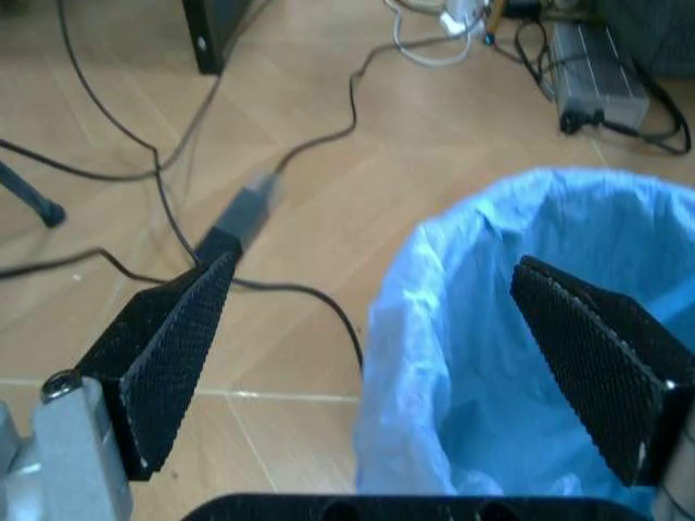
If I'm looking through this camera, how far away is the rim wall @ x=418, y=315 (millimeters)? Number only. 168
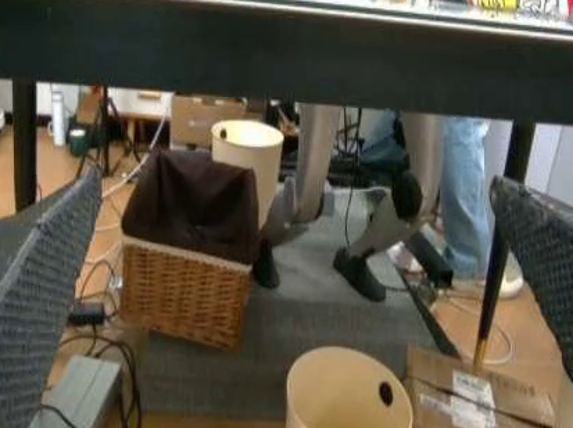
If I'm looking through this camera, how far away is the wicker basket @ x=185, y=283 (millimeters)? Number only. 1065
